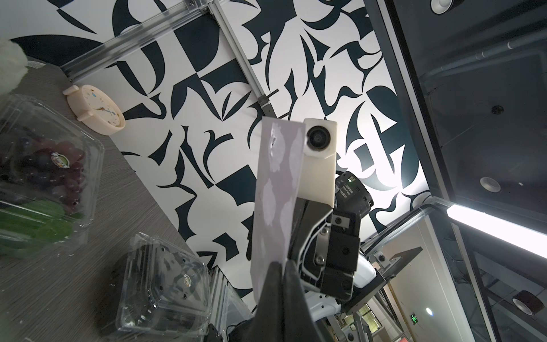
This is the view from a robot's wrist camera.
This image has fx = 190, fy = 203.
Measured against the claw, the small round label seen at (x=59, y=159) lies left.
Only counting the approach direction, the small round label seen at (x=59, y=159) is forward of the fingertip plane by 19.2 centimeters.
